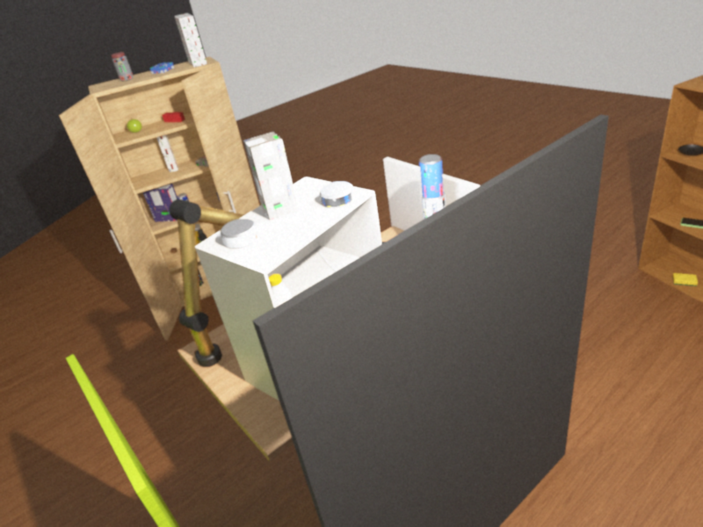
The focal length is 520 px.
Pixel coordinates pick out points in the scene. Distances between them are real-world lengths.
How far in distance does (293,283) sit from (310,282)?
0.157 feet

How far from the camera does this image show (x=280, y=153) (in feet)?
3.943

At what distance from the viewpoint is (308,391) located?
0.881 meters

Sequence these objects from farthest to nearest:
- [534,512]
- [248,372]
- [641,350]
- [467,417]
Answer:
[641,350] > [534,512] > [248,372] > [467,417]

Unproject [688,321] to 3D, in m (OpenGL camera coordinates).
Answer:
(1.553, -0.265, -2.384)

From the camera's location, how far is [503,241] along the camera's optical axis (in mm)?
1112

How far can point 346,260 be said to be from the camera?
1488 millimetres

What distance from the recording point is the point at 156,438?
2280 millimetres

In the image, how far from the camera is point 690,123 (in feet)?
7.779

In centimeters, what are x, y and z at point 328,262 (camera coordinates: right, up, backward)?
(-6.7, 0.4, -148.7)

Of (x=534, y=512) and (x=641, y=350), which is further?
(x=641, y=350)

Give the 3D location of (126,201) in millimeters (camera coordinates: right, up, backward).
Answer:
(-1120, 309, -2581)

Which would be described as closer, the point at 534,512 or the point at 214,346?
the point at 214,346

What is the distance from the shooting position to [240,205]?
281.7 cm

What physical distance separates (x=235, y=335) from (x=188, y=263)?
243 mm

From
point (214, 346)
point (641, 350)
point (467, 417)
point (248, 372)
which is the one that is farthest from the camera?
point (641, 350)

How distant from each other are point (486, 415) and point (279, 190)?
79.2 centimetres

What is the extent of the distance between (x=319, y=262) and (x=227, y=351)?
1.340 ft

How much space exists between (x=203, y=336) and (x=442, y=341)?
743mm

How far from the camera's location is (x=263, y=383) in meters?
1.397

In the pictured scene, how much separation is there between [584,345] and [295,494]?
142.4 cm

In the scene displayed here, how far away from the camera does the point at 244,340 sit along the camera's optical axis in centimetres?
132.3
